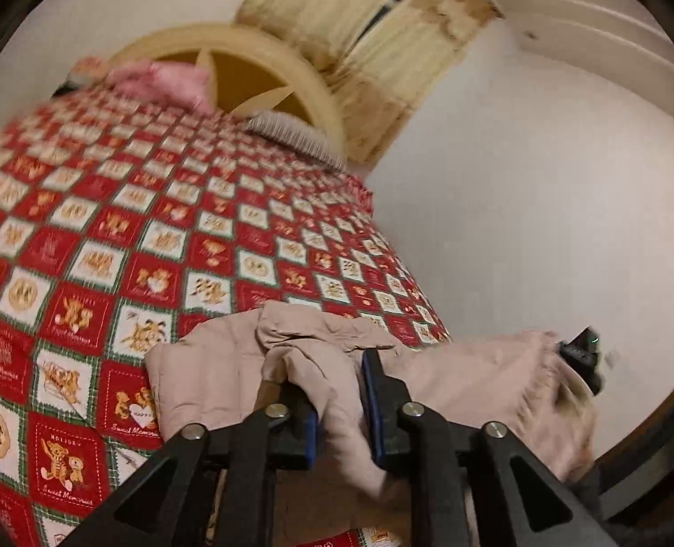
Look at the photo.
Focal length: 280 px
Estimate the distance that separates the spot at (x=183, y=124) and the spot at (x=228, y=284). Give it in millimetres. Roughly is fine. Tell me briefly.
Close to 823 mm.

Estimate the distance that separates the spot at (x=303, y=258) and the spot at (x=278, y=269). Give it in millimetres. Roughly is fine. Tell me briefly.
Close to 101 mm.

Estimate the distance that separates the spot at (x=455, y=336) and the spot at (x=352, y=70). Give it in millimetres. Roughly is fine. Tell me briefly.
Close to 1787 mm.

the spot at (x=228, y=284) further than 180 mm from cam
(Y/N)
Y

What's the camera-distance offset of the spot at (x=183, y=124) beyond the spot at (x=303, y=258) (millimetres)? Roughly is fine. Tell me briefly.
Something like 197 mm.

